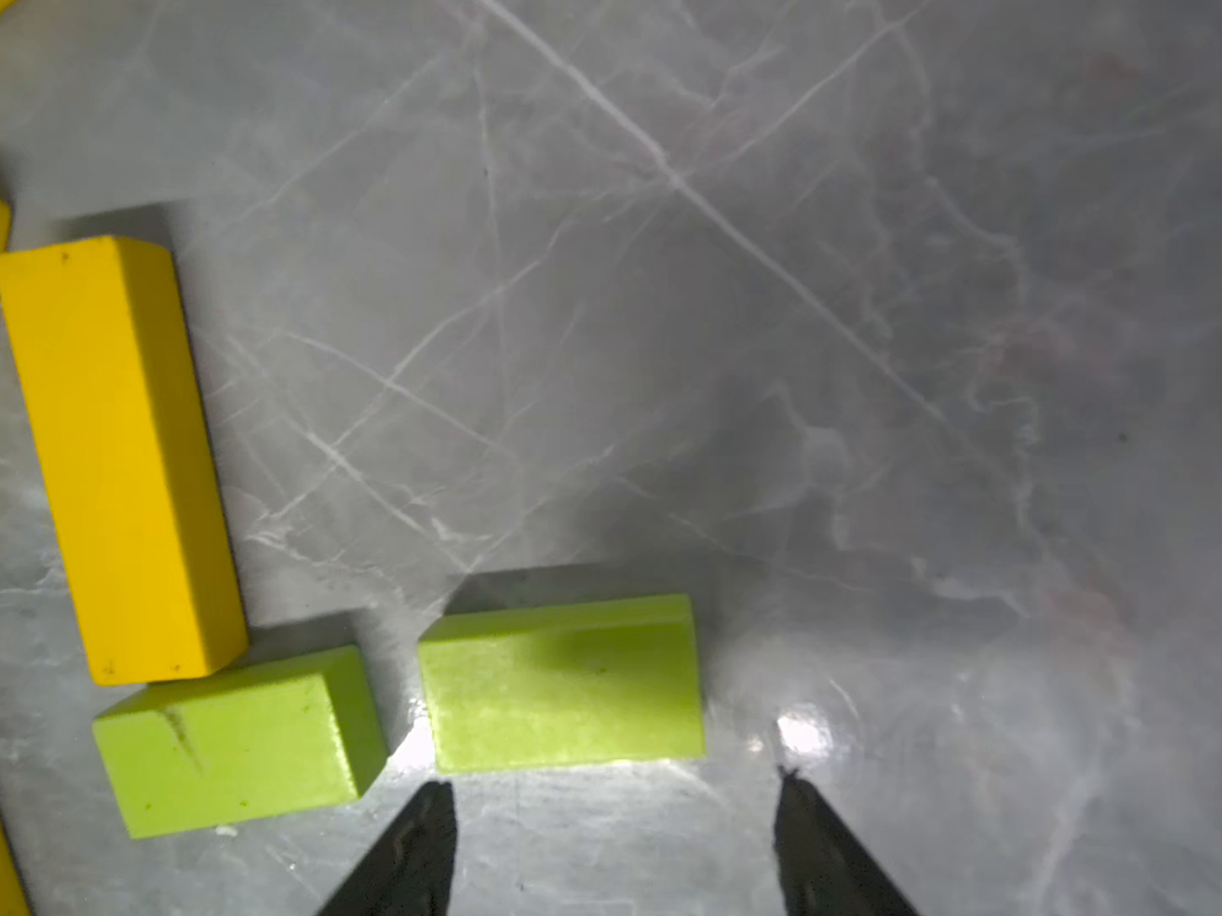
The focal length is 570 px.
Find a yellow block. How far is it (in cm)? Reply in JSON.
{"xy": [93, 295], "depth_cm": 11.8}
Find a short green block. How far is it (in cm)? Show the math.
Location: (570, 684)
Endpoints: (426, 699), (697, 675)
Span in pixels = √((697 − 426)² + (699 − 675)²) = 272 px
Actual span ≈ 5.8 cm
Depth = focal length × actual span / span in pixels = 570 × 5.8 / 272 = 12.2 cm
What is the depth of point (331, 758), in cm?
12.9
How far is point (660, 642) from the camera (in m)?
0.12
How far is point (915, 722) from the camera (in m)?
0.13
